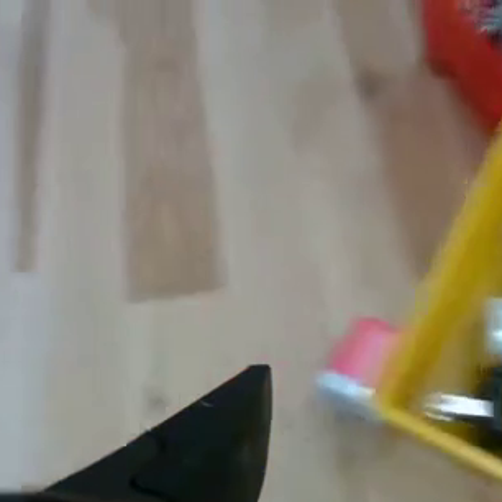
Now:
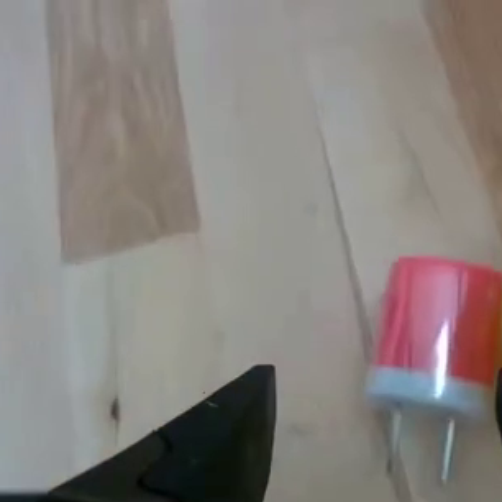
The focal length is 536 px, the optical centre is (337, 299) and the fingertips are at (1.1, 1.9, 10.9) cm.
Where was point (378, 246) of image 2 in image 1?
[343, 308]
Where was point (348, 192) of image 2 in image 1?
[326, 272]
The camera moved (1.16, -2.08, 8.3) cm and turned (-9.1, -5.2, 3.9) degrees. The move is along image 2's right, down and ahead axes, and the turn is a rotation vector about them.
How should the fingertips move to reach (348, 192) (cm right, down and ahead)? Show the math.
Same point in image 1: (326, 272)
Lens distortion: small
With the camera's turn undone = (326, 272) rotated by (9.1, 5.2, -3.9) degrees = (370, 184)
Shift in x = 370 - 348 = 22 px
Pixels from centre = 370 - 337 = 33 px
Depth = (focal length * move right - pixels from centre * move ahead) / shift = (536 * 1.16 - 33 * 8.3) / 22 = (621.76 - 273.9) / 22 = 347.86 / 22 = 15.8 cm
Right of the camera = (x - centre x) * depth / focal length = (348 - 337) * 15.8 / 536 = 0.3 cm
Down from the camera = (y - centre y) * depth / focal length = (192 - 299) * 15.8 / 536 = -3.2 cm
From the fingertips = (right, down, depth) - fingertips = (0.3, -3.2, 15.8) - (1.1, 1.9, 10.9) = (-0.8, -5.1, 4.9) cm
Would closing now pinch that exact spot? no
